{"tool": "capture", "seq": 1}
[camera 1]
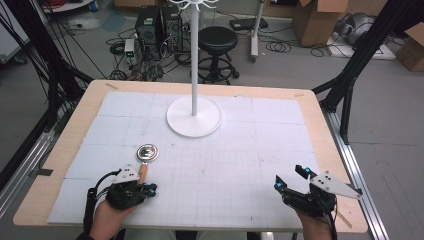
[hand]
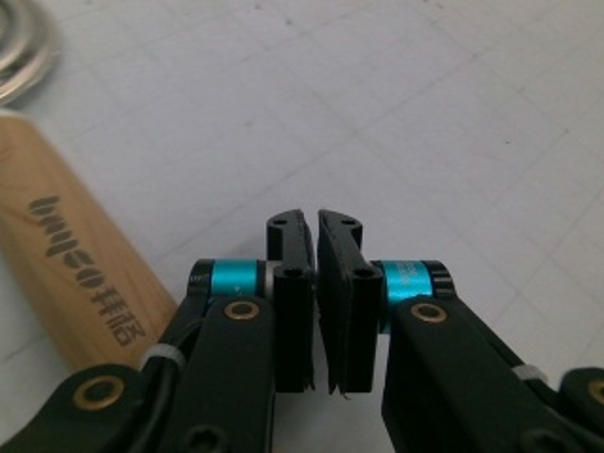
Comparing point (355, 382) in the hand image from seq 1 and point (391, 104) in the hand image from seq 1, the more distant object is point (391, 104) in the hand image from seq 1.
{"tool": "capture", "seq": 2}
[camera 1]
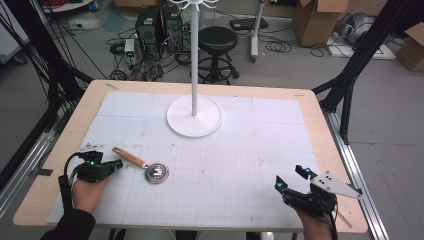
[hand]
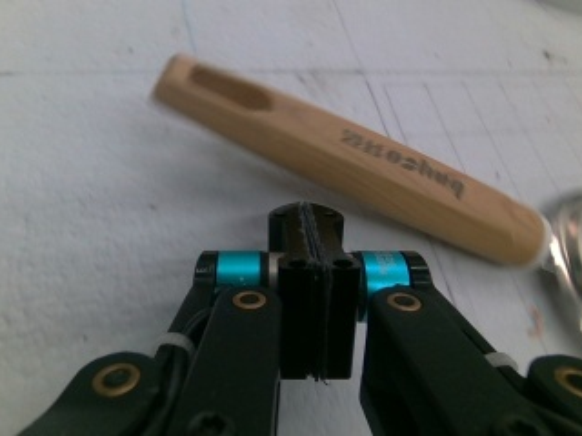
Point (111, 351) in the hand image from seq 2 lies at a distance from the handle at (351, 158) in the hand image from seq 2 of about 3.2 in.
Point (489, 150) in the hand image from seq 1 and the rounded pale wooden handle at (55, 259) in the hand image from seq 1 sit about 5.8 in from each other.
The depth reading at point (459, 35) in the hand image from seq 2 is 7.2 in.
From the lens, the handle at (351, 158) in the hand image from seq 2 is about 4.4 in away.
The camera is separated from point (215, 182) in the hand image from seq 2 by 4.8 in.
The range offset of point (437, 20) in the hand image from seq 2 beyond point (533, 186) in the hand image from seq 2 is 1.1 in.
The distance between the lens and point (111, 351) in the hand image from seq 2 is 3.7 in.
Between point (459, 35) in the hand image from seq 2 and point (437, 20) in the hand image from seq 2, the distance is 0.5 in.
